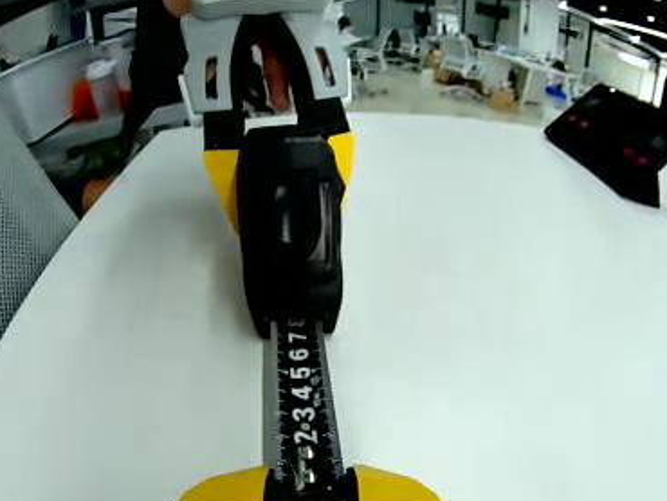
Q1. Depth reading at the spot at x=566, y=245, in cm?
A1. 25.7

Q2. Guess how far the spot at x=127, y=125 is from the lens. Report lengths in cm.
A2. 101.3

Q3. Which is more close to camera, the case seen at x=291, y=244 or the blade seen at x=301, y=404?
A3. blade

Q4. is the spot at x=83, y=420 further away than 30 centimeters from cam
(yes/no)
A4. No

